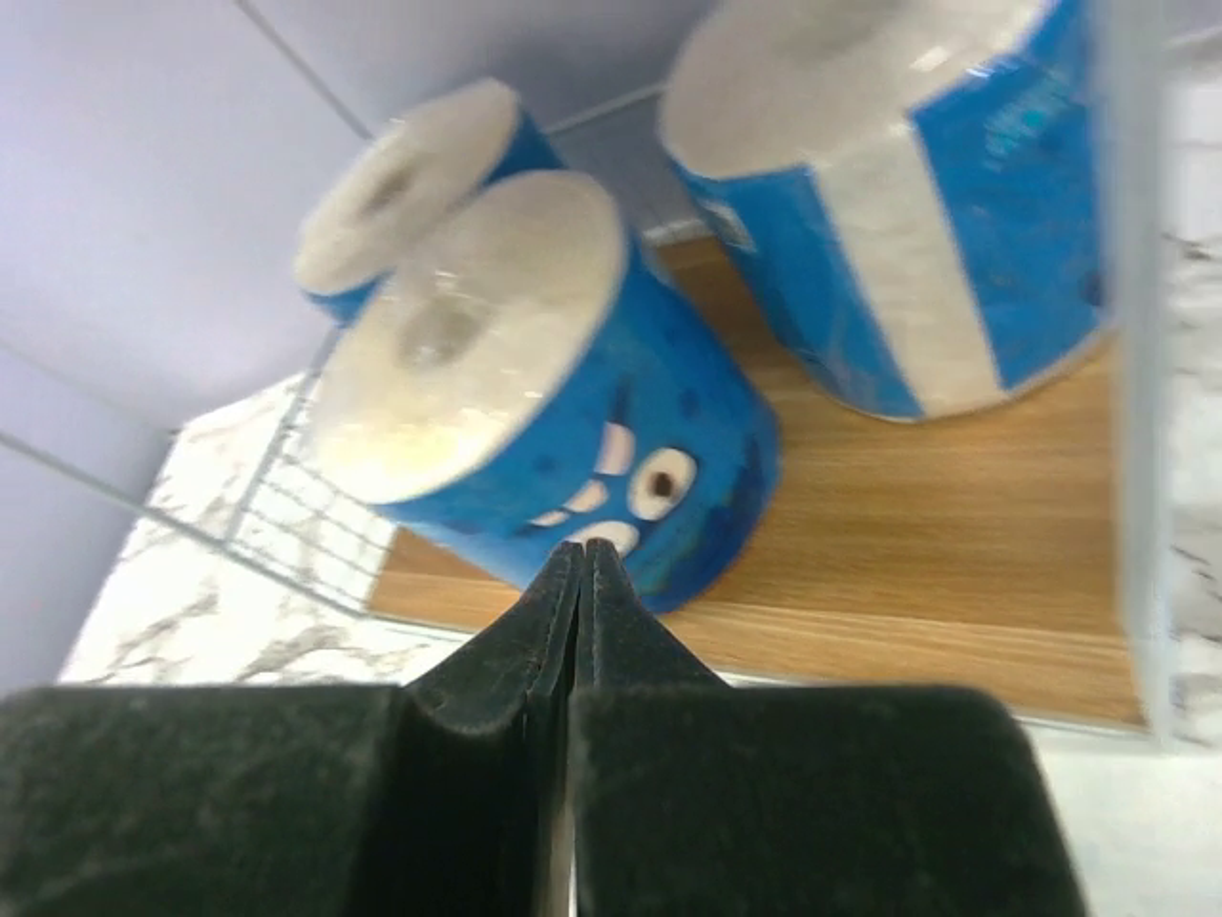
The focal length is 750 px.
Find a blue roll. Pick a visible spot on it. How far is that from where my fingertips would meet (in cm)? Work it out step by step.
Where the fingertips would meet: at (585, 562), depth ≈ 14.9 cm
Blue roll: at (527, 396), depth ≈ 17.5 cm
Ahead = object depth - fingertip depth = 17.5 - 14.9 = 2.6 cm
Right of the fingertips ≈ -1.4 cm
Down from the fingertips ≈ -3.5 cm
Distance = √(ahead² + right² + down²) = √(2.6² + (-1.4)² + (-3.5)²) = 4.6 cm
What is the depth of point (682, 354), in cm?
19.9
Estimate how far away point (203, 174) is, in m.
0.401
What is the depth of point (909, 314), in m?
0.193
